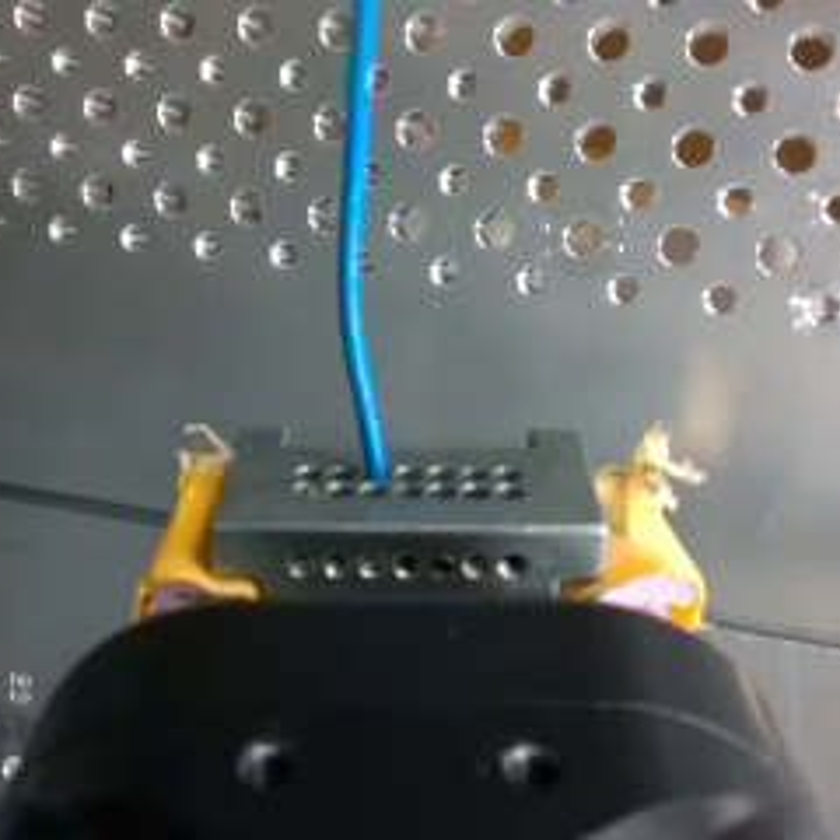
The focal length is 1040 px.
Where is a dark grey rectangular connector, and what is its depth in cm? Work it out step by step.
Position in the image: (481, 526)
Edge pixels: (218, 514), (596, 514)
Size in pixels = 596 - 218 = 378 px
True size ≈ 4.1 cm
Depth = focal length × true size / size in pixels = 1040 × 4.1 / 378 = 11.3 cm
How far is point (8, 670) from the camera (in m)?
0.296
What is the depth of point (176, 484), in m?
0.274
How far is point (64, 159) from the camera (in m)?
0.266
